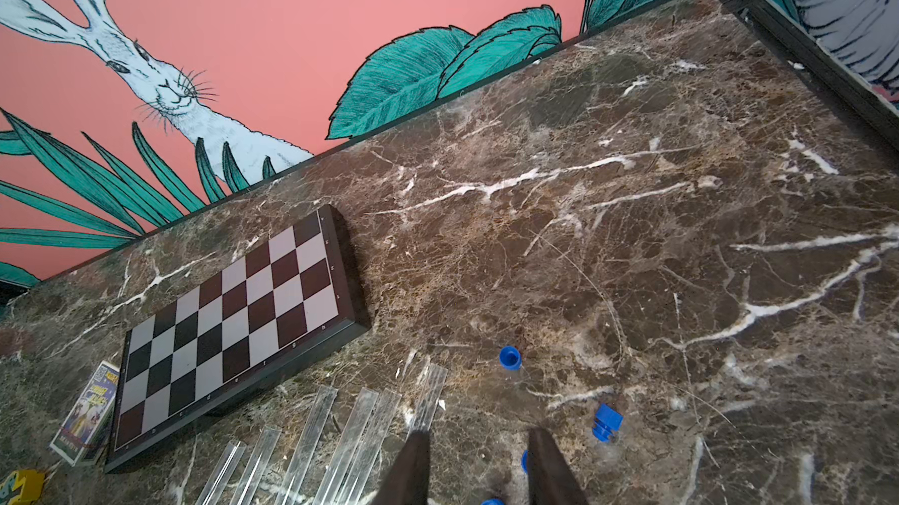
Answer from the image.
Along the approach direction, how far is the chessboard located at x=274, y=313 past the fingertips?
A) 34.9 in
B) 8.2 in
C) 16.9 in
B
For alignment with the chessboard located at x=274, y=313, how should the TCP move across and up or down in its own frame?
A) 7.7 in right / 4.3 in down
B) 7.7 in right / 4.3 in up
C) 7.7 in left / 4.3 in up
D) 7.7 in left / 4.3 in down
D
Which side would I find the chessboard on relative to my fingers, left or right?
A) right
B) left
B
